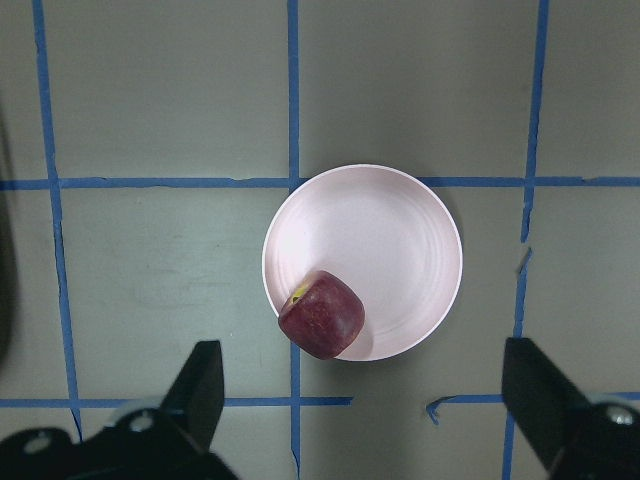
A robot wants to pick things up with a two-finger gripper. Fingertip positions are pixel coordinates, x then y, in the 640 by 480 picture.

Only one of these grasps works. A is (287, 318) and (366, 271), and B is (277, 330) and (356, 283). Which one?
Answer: B

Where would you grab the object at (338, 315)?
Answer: [[290, 285], [356, 344]]

